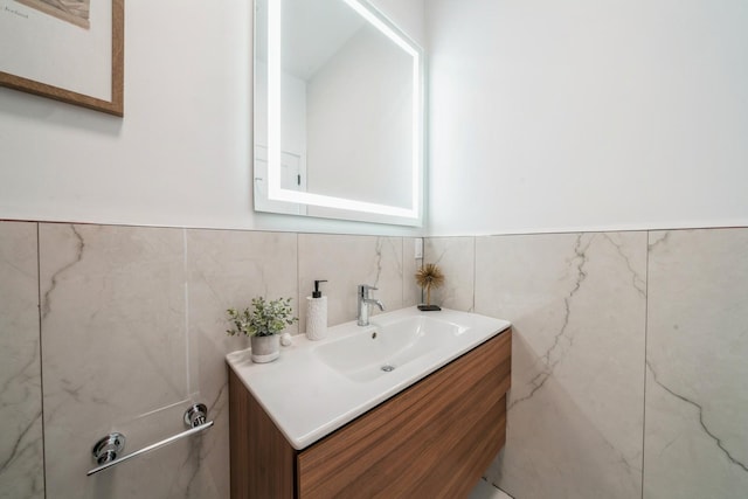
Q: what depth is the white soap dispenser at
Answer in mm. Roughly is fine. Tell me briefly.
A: About 960 mm.
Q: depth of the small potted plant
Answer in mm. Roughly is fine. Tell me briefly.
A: It's roughly 803 mm from the lens.
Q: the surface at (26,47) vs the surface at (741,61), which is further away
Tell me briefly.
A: The surface at (741,61), I'd say.
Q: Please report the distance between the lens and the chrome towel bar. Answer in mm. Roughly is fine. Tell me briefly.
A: Looks like 697 mm.
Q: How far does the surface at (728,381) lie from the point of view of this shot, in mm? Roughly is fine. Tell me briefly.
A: Close to 805 mm.
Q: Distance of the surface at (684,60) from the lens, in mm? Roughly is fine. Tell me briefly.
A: The depth is 850 mm.
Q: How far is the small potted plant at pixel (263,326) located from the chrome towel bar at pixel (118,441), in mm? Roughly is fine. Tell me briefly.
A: The distance is about 399 mm.
